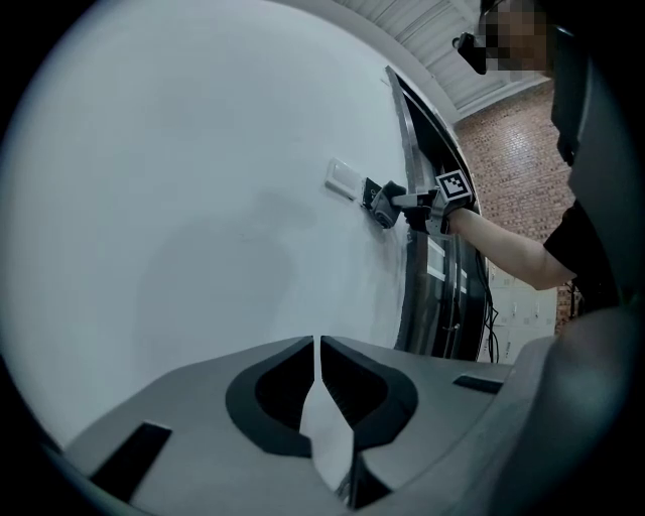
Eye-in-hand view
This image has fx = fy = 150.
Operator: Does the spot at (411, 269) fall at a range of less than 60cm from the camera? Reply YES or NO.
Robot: YES
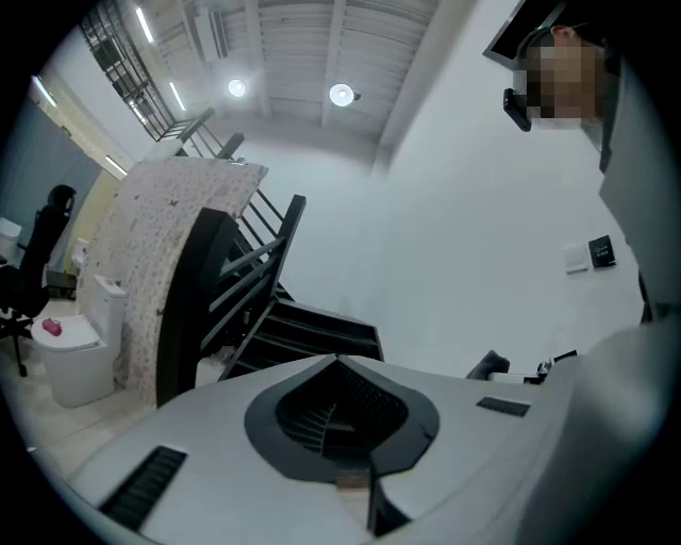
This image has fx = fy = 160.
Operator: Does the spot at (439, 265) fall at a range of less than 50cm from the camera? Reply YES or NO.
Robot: NO
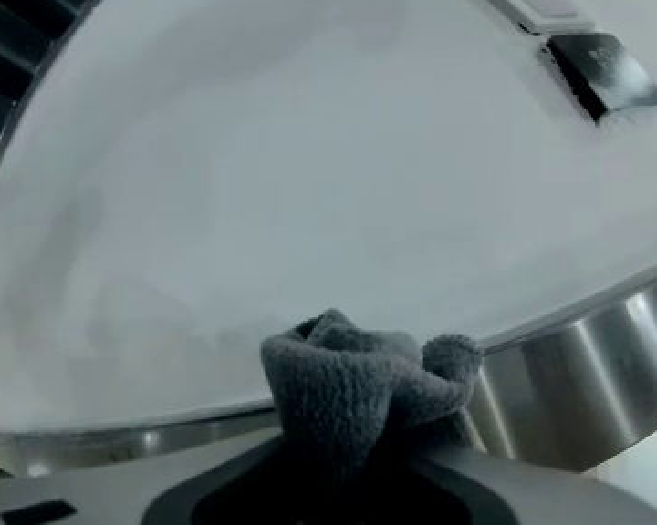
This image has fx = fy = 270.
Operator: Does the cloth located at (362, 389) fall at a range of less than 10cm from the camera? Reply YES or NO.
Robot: YES
